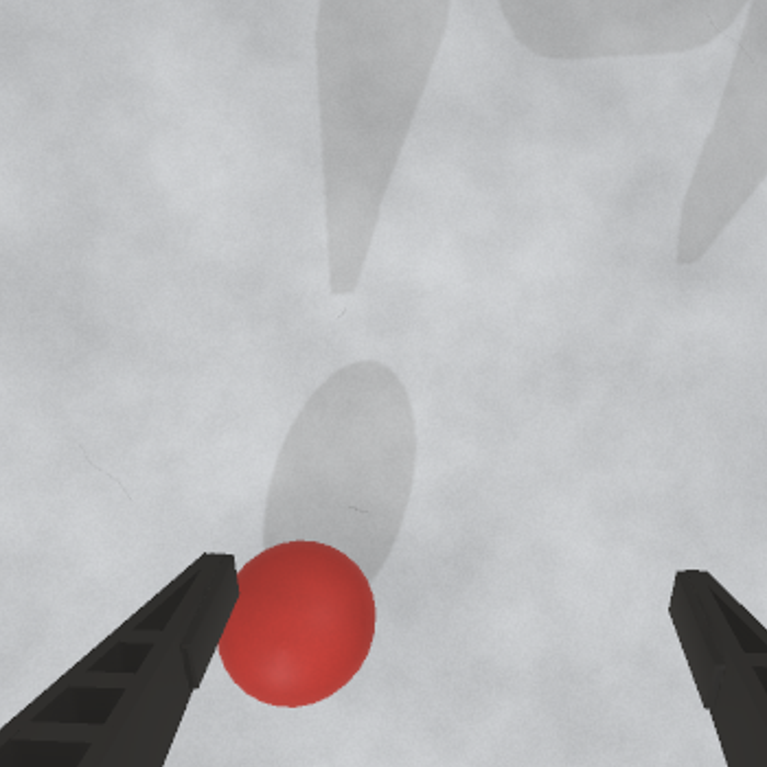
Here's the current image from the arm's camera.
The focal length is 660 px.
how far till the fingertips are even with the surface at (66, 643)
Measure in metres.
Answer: 0.024 metres
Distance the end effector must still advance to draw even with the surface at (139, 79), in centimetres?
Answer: 10.7 centimetres
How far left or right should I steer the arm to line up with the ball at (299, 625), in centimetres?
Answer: Left: 3.6 centimetres
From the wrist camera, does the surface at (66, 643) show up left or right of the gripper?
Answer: Left
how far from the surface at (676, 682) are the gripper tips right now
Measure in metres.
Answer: 0.099 metres
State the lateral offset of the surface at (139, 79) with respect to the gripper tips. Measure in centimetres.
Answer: Left: 9.8 centimetres
